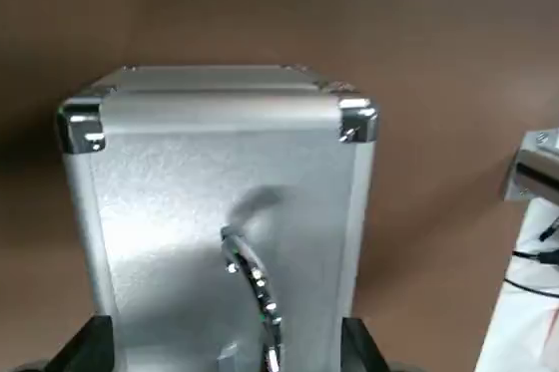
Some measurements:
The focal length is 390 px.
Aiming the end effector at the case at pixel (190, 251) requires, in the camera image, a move up.
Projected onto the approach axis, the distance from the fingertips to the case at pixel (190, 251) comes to 5 centimetres.
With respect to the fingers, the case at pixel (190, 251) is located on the left.
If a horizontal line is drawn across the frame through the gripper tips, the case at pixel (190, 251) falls above it.
